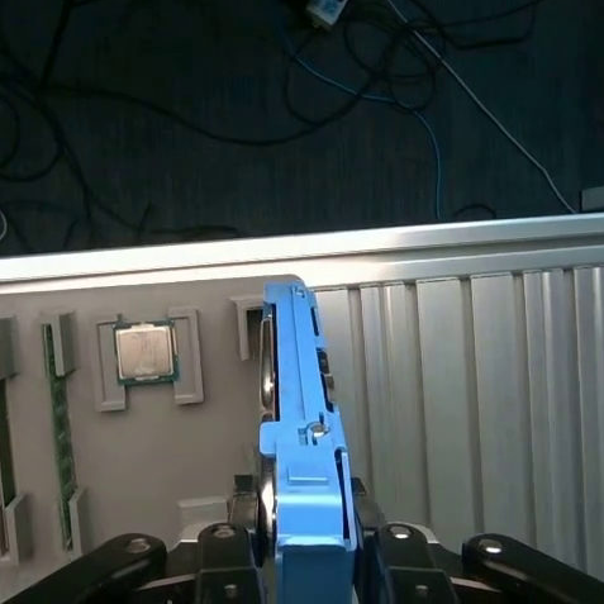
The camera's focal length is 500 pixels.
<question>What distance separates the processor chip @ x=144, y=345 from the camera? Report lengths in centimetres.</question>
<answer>Approximately 30.7 cm</answer>
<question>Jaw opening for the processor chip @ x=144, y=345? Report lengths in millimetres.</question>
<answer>Approximately 35 mm</answer>
